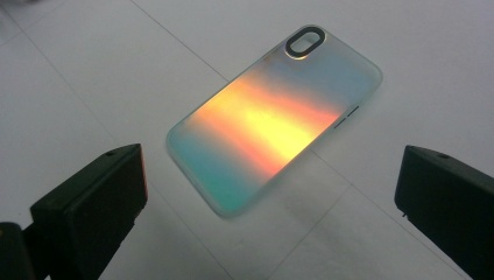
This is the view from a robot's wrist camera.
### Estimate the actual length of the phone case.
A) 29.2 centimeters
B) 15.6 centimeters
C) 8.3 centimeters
B

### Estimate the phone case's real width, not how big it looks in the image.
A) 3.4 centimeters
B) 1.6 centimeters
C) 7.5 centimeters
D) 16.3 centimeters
C

